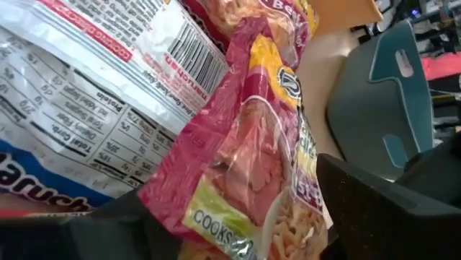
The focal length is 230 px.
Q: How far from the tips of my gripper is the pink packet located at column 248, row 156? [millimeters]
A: Straight-line range from the fingertips to the pink packet located at column 248, row 156: 31 mm.
